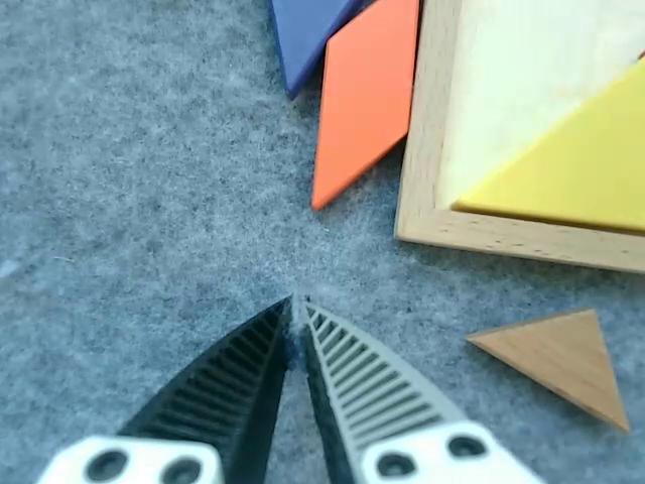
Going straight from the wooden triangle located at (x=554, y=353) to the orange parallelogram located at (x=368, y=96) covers 8cm.
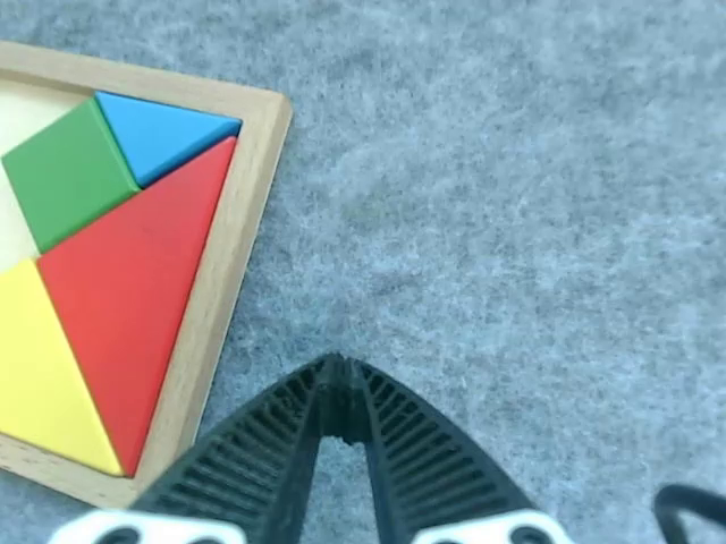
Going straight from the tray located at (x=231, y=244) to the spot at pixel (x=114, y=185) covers 4cm.
